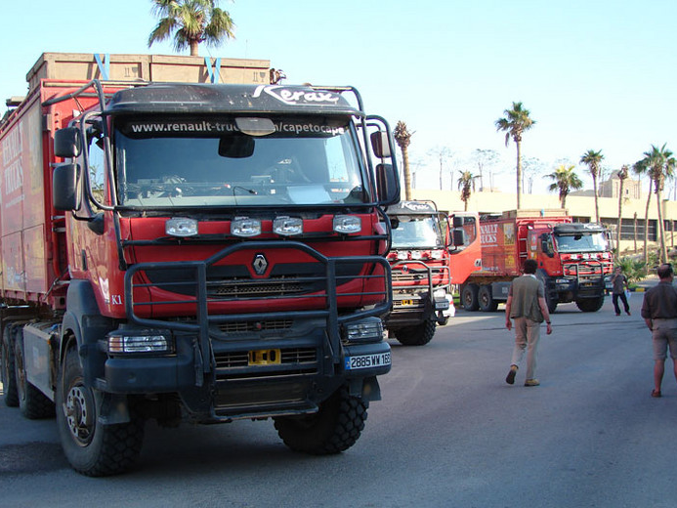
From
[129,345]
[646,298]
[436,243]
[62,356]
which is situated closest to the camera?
[129,345]

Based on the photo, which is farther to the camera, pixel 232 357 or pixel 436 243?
pixel 436 243

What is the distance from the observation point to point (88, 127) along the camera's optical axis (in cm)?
662

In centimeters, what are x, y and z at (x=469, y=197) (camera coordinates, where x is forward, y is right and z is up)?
(6319, 1025, 440)

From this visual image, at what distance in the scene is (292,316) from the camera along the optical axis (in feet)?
20.8

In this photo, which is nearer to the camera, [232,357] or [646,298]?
[232,357]

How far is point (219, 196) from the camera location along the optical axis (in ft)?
21.1

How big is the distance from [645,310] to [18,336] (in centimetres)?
810

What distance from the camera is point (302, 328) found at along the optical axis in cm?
643

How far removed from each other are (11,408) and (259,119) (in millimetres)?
6682

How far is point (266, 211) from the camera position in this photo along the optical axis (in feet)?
21.1

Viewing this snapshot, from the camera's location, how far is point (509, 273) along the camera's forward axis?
94.2 ft

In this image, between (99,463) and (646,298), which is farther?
(646,298)

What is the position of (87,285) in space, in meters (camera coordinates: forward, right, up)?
(6.73, -2.11, -0.27)

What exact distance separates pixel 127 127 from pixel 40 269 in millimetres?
2982

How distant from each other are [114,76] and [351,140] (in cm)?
317

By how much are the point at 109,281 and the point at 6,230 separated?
5.32 m

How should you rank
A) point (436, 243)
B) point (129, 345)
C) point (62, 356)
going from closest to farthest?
point (129, 345), point (62, 356), point (436, 243)

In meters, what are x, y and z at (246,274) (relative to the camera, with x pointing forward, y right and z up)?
(6.30, -0.72, -0.16)

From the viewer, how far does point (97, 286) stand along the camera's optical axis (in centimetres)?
651

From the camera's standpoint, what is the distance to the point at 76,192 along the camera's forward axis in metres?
6.57

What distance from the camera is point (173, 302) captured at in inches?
239

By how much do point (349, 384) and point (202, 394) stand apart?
131cm
